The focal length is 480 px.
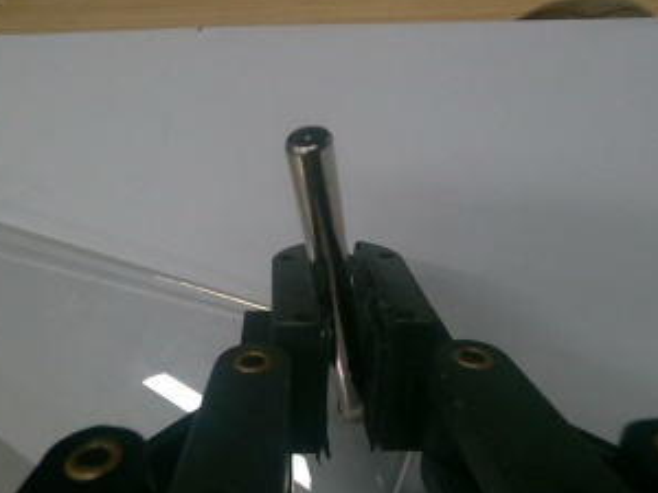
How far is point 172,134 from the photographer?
18.8 centimetres

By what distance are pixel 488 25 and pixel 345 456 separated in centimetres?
14.7

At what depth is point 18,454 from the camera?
123 millimetres

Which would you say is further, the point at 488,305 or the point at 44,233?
the point at 44,233

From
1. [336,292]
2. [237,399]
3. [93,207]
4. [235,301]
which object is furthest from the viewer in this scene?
[93,207]

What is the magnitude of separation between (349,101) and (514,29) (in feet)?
0.19

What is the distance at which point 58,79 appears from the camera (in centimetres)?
24.7

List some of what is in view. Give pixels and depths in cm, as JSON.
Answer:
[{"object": "steel pin", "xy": [323, 224], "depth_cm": 8.2}]

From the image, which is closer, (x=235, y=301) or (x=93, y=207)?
(x=235, y=301)

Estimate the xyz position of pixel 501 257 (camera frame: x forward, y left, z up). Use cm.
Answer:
(12.0, -4.2, -0.3)

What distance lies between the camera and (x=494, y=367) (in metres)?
0.07

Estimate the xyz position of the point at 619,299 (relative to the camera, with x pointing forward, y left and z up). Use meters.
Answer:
(0.107, -0.062, -0.011)

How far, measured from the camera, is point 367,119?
159mm

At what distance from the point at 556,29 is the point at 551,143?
0.05 m

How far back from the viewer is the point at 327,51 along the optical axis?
185mm

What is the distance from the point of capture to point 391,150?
0.487ft

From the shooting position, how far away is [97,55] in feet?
0.81
